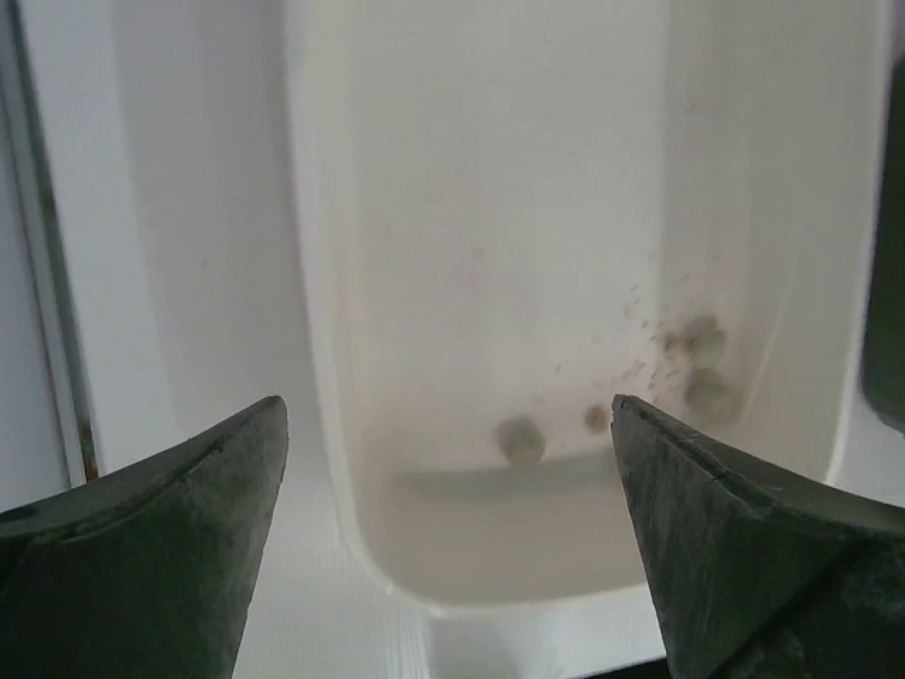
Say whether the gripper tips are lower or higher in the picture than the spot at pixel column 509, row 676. higher
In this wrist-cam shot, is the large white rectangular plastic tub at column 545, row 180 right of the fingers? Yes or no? yes
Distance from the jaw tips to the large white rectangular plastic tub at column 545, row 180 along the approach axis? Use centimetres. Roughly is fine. 24
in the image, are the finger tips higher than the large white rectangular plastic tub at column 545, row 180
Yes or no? no
